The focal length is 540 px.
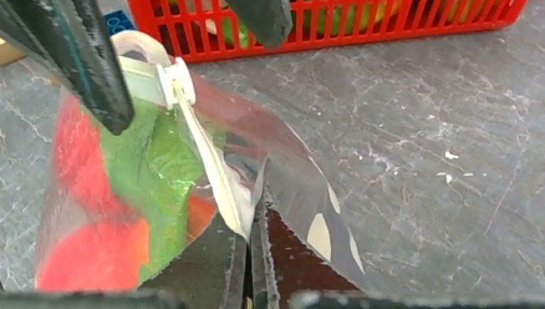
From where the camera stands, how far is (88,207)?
198mm

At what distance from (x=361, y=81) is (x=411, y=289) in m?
0.214

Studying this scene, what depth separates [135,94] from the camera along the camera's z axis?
174mm

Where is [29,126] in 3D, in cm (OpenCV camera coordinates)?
(-22.0, -2.5, 47.8)

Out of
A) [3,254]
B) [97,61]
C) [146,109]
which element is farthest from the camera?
[3,254]

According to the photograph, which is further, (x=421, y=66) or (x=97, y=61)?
(x=421, y=66)

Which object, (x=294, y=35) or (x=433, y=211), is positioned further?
(x=294, y=35)

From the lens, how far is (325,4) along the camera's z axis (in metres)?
0.488

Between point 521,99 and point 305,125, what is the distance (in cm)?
20.5

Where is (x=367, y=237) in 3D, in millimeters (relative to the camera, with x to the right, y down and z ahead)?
(71, 61, 406)

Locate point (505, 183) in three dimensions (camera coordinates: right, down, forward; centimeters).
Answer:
(18.7, 2.3, 43.8)

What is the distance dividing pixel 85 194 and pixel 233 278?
131 millimetres

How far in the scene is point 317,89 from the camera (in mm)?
510

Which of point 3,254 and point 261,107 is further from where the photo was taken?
point 261,107

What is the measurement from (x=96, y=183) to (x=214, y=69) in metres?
0.349

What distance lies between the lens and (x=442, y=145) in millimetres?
464

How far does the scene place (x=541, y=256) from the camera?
15.59 inches

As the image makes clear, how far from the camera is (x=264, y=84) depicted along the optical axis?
0.513m

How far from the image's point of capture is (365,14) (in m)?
0.514

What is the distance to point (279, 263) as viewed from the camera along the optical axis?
0.090 metres

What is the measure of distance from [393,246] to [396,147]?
97 mm

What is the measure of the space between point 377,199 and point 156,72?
11.52 inches

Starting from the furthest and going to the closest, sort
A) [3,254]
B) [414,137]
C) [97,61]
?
[414,137]
[3,254]
[97,61]
